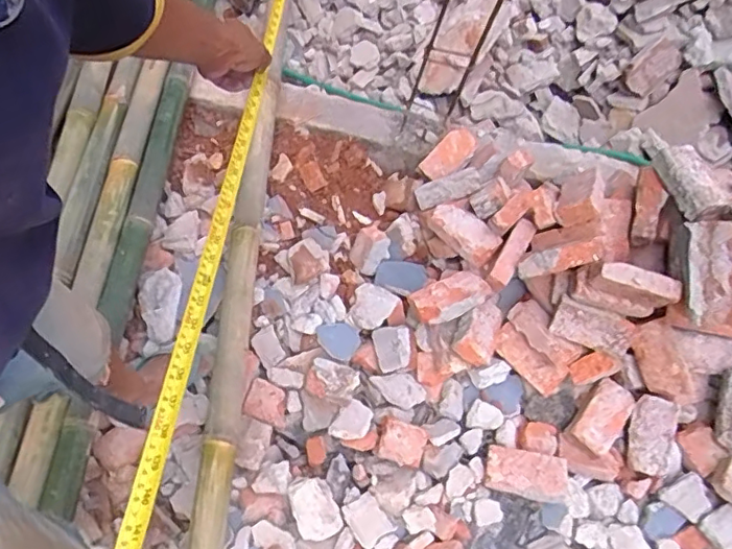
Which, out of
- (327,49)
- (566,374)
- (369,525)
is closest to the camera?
(369,525)

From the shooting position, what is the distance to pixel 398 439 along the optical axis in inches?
45.96

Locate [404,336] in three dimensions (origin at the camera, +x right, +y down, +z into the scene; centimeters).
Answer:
(7.9, 12.9, 122.8)

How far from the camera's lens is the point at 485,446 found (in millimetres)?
1180

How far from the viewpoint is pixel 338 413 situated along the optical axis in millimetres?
1202

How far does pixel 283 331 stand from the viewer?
1.292 meters

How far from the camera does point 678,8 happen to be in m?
1.338

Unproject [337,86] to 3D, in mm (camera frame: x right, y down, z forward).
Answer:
(-78, -516, 1617)

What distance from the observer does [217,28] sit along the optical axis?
0.624 m

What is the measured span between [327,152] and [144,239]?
470mm

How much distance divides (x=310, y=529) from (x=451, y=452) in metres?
0.318

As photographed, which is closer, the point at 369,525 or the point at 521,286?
the point at 369,525

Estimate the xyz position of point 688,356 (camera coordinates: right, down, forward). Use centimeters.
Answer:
(62.2, 15.8, 116.5)

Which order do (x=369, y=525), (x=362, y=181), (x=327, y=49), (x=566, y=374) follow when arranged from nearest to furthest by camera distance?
(x=369, y=525) → (x=566, y=374) → (x=362, y=181) → (x=327, y=49)

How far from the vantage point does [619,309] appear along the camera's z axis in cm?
116.1

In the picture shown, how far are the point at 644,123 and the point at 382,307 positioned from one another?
2.627 ft

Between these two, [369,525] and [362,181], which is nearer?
[369,525]

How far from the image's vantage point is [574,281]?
45.58 inches

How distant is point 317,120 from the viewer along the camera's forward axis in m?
1.446

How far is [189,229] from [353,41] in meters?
0.705

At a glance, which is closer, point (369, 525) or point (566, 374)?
point (369, 525)

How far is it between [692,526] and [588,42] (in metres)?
1.093

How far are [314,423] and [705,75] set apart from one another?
1123 millimetres
